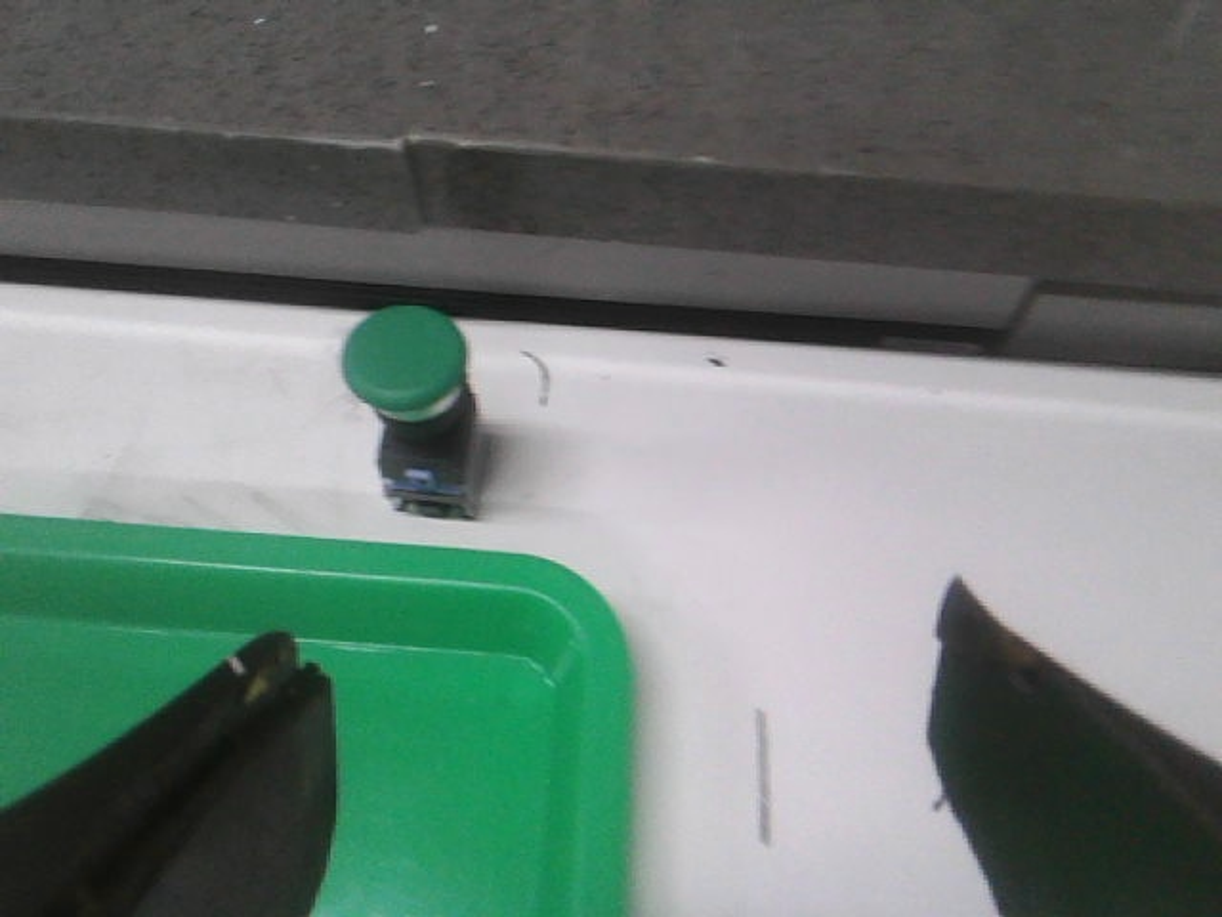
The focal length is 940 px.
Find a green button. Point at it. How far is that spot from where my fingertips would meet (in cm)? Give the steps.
Where the fingertips would meet: at (629, 694), depth ≈ 11.7 cm
Green button: at (405, 354), depth ≈ 27.7 cm
Forward = object depth - fingertip depth = 27.7 - 11.7 = 16.0 cm
Right of the fingertips ≈ -6.2 cm
Down from the fingertips ≈ -5.6 cm
Distance = √(forward² + right² + down²) = √(16.0² + (-6.2)² + (-5.6)²) = 18.0 cm
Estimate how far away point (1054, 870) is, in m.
0.088
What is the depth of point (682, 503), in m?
0.338
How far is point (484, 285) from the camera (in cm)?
38.0
